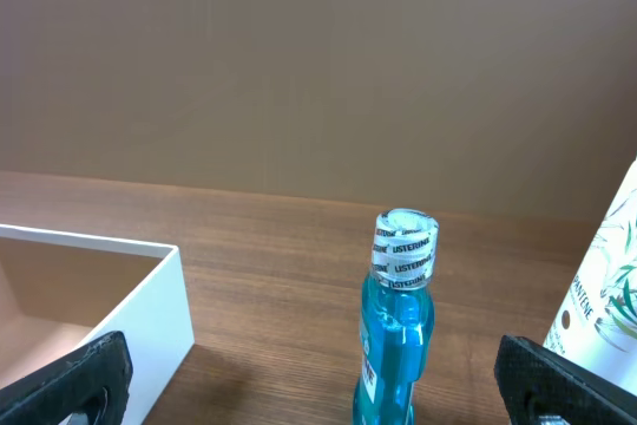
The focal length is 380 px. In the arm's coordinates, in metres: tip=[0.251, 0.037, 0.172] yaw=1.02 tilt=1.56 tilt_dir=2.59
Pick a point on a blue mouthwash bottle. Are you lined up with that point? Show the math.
Blue mouthwash bottle: pixel (395, 325)
Spot straight below the gripper: below the image
Gap right in the image ≈ 0.037 m
Gap up in the image ≈ 0.072 m
Image right, in the arm's axes = (cos(yaw), sin(yaw)) = (cos(1.02), sin(1.02)) = (0.523, 0.852)
Image up, in the arm's axes = (-sin(yaw), cos(yaw)) = (-0.852, 0.523)
Move = gap right × image right + gap up × image up = 0.037 × (0.523, 0.852) + 0.072 × (-0.852, 0.523) = (-0.042, 0.069) m
Target = tip + move = (0.251, 0.037) + (-0.042, 0.069) = (0.209, 0.106) m
Length of the move = √((-0.042)² + 0.069²) = 0.081 m
Lined up (within 0.02 m)? 0.081 ≥ 0.02, so no
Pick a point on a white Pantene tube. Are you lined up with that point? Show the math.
White Pantene tube: pixel (628, 294)
Spot straight below the gripper: below the image
Gap right in the image ≈ 0.125 m
Gap up in the image ≈ 0.054 m
Image right, in the arm's axes = (cos(yaw), sin(yaw)) = (cos(1.02), sin(1.02)) = (0.523, 0.852)
Image up, in the arm's axes = (-sin(yaw), cos(yaw)) = (-0.852, 0.523)
Move = gap right × image right + gap up × image up = 0.125 × (0.523, 0.852) + 0.054 × (-0.852, 0.523) = (0.019, 0.135) m
Target = tip + move = (0.251, 0.037) + (0.019, 0.135) = (0.270, 0.172) m
Length of the move = √(0.019² + 0.135²) = 0.136 m
Lined up (within 0.02 m)? 0.136 ≥ 0.02, so no
